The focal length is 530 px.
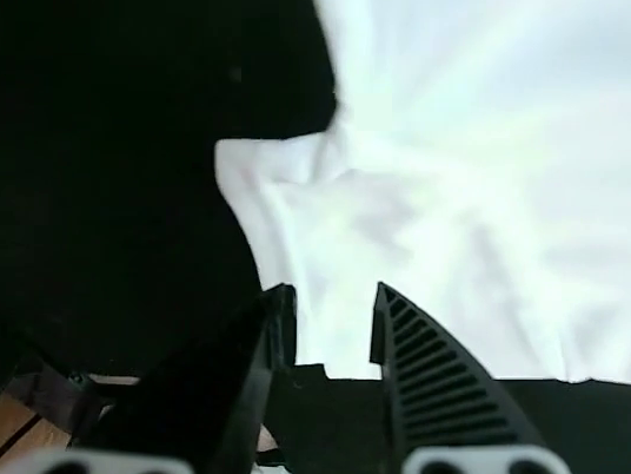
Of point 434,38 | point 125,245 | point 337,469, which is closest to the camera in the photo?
point 434,38

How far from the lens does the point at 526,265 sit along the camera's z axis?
189mm

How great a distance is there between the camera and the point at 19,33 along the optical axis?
0.515 feet

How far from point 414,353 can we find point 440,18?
91 mm

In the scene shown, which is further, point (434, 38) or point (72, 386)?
point (72, 386)

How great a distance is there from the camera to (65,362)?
24.1 centimetres

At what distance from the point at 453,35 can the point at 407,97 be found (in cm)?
2.1

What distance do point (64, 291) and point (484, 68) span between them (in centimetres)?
17.7

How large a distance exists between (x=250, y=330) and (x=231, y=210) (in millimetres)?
80

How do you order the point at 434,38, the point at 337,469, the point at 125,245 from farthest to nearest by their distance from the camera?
1. the point at 337,469
2. the point at 125,245
3. the point at 434,38

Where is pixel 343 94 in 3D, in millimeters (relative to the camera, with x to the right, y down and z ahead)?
(8, -42, 158)

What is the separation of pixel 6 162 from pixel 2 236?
3.4 cm

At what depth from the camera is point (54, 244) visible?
20.3 centimetres

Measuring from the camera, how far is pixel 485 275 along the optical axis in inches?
7.61

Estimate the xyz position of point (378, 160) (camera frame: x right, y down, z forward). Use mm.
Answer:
(20, -24, 170)

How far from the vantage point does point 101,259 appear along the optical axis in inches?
8.08

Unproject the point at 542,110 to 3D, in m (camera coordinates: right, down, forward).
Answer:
(0.066, -0.037, 0.156)

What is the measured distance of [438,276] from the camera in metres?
0.196

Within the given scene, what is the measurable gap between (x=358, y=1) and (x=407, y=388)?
10.2 centimetres

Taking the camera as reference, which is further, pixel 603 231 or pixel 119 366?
pixel 119 366

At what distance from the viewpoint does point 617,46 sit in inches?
5.67

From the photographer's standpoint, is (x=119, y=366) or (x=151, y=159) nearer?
(x=151, y=159)

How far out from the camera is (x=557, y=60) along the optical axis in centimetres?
14.8
